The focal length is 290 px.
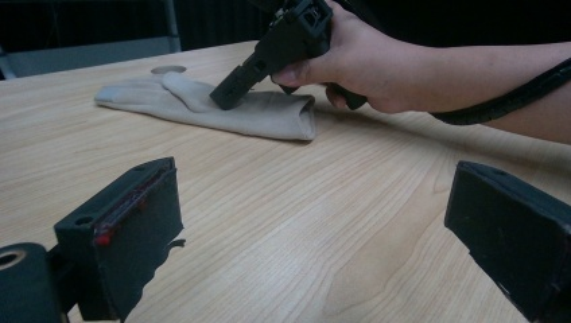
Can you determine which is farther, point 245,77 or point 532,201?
point 245,77

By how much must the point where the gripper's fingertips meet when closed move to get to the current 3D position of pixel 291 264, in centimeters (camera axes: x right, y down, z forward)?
(-0.6, 4.7, 4.3)

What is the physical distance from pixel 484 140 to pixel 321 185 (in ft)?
0.60

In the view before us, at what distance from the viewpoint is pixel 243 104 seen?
30.7cm

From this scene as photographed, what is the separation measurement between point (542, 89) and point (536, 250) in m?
0.19

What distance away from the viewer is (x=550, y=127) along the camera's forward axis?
21.1 centimetres

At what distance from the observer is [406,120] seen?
12.32 inches

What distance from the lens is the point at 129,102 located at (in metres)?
0.31

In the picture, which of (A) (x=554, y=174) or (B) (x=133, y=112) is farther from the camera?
(B) (x=133, y=112)

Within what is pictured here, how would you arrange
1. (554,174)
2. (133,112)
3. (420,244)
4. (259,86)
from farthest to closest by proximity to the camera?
(259,86)
(133,112)
(554,174)
(420,244)

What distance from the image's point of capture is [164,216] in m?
0.09

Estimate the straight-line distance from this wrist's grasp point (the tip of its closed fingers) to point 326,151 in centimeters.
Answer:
14.6

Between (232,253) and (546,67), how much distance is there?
240mm

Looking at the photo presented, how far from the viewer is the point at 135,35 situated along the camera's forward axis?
1.09m

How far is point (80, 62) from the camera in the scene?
1098mm

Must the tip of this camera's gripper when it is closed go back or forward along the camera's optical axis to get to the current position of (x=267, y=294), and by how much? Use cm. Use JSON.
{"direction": "forward", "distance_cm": 2.8}

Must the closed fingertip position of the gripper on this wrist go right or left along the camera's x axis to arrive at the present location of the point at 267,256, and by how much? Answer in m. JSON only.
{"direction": "left", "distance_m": 0.020}

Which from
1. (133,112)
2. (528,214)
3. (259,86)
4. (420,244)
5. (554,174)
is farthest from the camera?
(259,86)

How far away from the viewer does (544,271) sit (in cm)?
6.4

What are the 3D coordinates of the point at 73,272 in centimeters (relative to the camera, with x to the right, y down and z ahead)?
(-4.4, 2.3, 6.0)

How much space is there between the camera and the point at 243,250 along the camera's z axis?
16.2cm

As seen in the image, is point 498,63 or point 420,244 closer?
point 420,244

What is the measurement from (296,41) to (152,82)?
21.1cm

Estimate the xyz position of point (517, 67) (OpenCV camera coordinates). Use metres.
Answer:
(0.164, -0.066, 0.205)

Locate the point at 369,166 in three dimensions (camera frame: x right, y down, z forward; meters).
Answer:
(0.068, 0.004, 0.238)

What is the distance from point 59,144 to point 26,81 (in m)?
0.21

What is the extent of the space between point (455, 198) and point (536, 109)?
177 mm
